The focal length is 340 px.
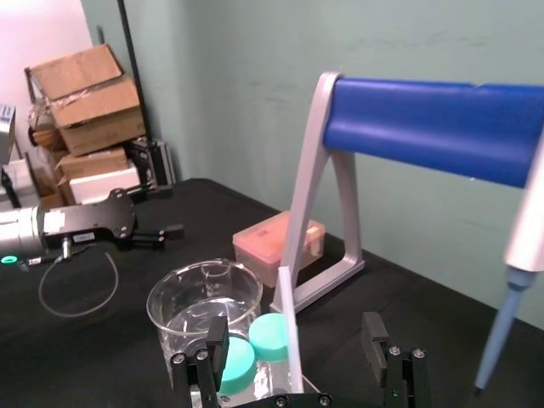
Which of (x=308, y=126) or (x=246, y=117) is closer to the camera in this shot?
(x=308, y=126)

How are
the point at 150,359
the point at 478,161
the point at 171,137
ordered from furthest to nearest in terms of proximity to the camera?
the point at 171,137 → the point at 150,359 → the point at 478,161

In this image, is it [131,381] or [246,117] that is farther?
[246,117]

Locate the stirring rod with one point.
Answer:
(289,323)

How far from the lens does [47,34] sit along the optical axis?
2054 mm

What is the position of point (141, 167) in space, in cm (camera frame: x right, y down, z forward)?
(-69.0, -21.4, 172.1)

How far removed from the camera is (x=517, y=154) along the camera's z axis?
229mm

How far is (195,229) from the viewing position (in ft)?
2.063

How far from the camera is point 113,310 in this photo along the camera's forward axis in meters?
0.433

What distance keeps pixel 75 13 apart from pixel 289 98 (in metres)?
1.995

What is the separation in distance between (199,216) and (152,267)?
0.178 meters

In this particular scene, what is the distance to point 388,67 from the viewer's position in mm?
686

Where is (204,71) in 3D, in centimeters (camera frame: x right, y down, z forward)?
(-26.2, -51.0, 123.4)

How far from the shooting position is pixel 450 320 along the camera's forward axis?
39.5 centimetres

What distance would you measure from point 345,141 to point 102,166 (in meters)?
1.567

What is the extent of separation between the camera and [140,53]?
163.4cm

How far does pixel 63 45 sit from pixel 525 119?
2.625 metres

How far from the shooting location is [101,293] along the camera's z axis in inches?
18.33
